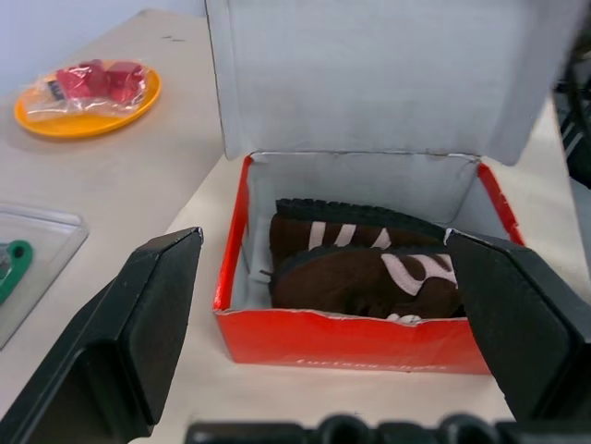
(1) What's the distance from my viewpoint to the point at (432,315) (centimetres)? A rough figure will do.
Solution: Approximately 23 cm.
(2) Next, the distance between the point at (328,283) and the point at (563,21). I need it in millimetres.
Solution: Around 209 mm.
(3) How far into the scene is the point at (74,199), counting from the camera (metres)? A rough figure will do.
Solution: The point at (74,199) sits about 0.38 m away.
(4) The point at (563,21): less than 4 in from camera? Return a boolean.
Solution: false
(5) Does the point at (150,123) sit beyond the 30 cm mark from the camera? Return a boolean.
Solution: true
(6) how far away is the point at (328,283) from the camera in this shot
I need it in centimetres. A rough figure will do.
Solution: Estimated at 23 cm.
